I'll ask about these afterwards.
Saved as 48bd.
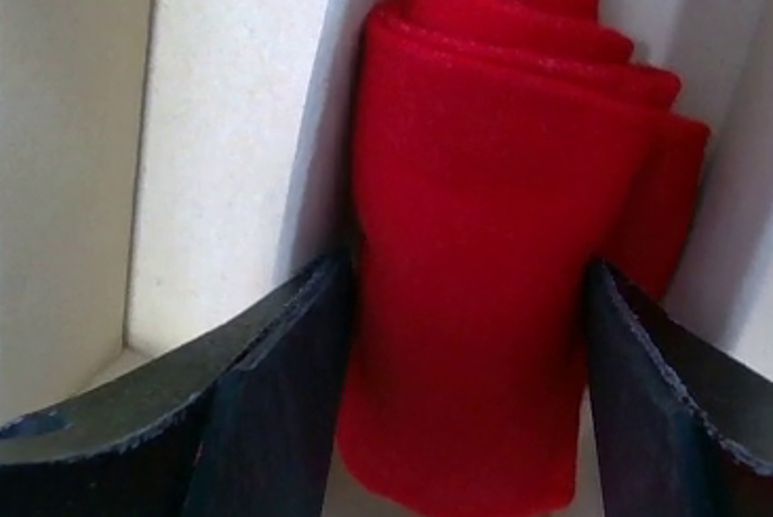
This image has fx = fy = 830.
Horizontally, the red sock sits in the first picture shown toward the right.
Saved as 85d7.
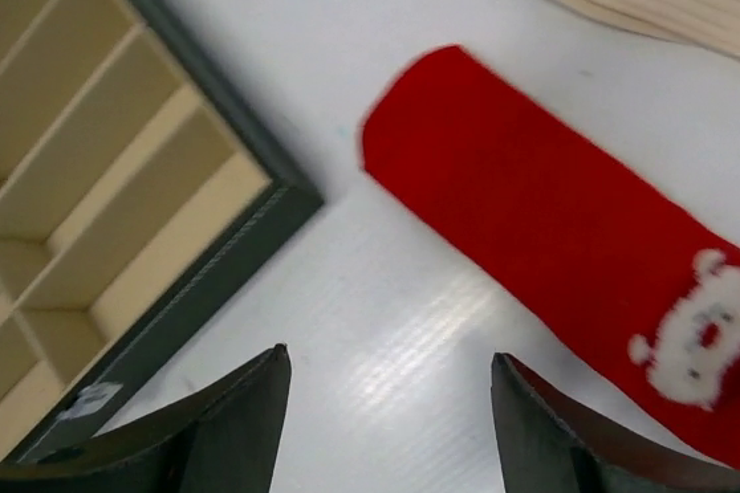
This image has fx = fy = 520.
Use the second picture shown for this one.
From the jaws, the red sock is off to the right as seen in the photo.
